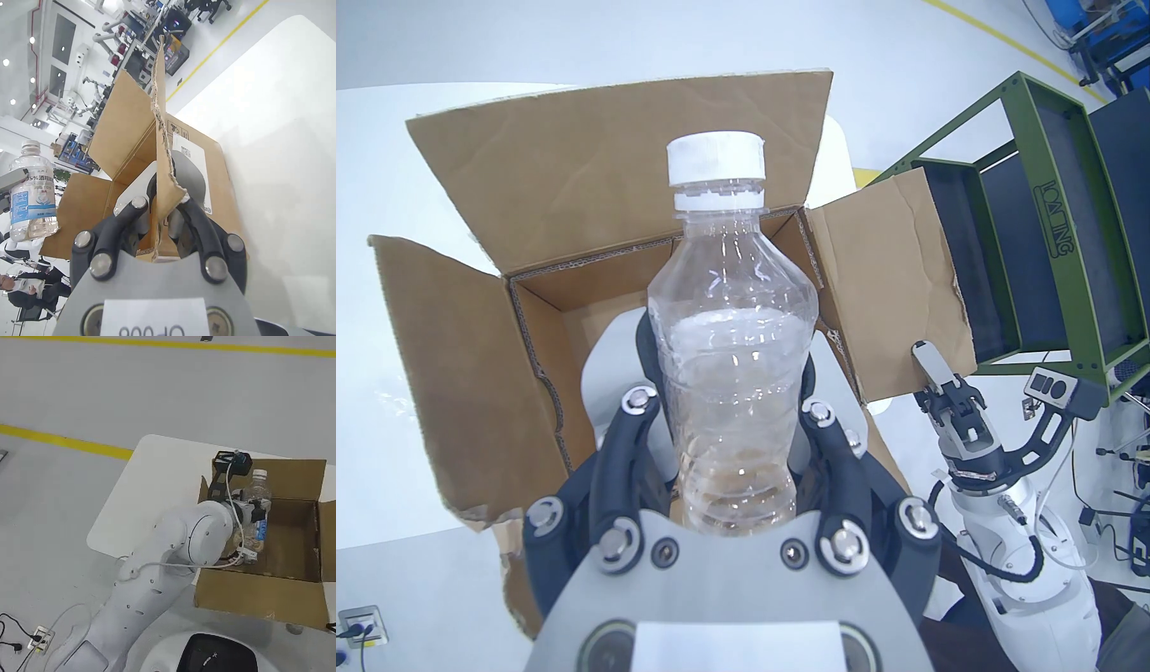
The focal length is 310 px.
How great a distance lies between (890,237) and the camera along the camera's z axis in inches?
12.39

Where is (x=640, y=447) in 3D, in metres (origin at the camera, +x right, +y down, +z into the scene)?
(-0.024, 0.030, 0.082)

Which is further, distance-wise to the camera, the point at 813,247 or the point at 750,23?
the point at 750,23

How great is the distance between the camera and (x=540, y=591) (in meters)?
0.058

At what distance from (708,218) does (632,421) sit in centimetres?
6.5

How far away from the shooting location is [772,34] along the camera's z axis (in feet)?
3.356

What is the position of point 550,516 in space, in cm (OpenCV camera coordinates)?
(-4.3, 4.2, 7.0)

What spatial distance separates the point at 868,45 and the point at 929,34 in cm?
40.8

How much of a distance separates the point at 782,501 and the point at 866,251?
281 mm

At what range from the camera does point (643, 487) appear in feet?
0.253

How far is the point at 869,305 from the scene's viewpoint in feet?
1.062

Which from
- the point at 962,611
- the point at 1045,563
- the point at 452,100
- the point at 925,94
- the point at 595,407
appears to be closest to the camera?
the point at 595,407

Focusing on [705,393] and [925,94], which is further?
[925,94]

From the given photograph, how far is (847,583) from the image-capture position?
0.179ft

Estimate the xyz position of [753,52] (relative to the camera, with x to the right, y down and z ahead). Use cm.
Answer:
(7.8, -99.9, 101.0)

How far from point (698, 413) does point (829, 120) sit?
69.1 centimetres

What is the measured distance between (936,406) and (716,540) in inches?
12.58

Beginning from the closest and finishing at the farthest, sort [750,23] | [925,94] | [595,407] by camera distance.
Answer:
1. [595,407]
2. [750,23]
3. [925,94]

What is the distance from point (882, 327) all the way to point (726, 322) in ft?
0.928

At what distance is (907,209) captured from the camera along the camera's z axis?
0.309 m

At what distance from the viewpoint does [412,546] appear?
35.6 centimetres

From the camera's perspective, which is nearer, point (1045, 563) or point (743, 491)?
point (743, 491)

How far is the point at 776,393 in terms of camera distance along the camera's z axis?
103 millimetres
